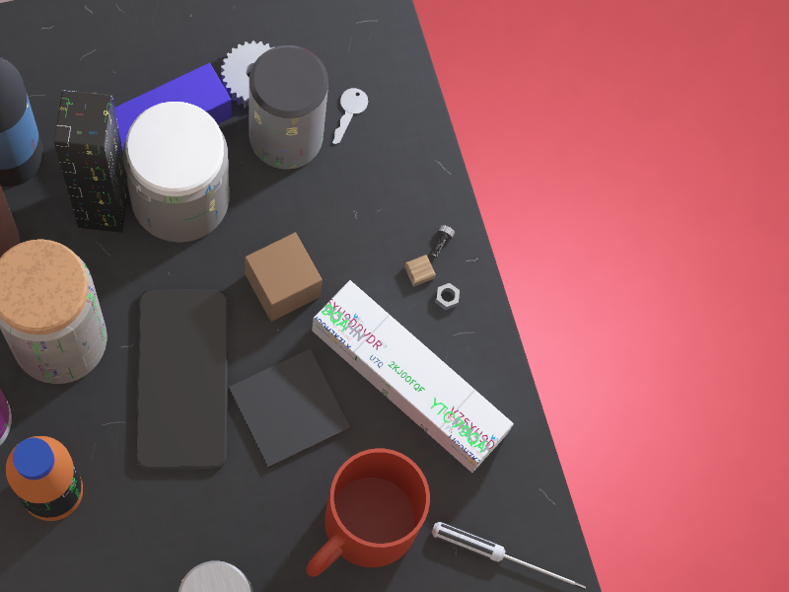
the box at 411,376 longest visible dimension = 0.2 metres
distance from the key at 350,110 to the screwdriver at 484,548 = 0.4 metres
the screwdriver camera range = 1.4 metres
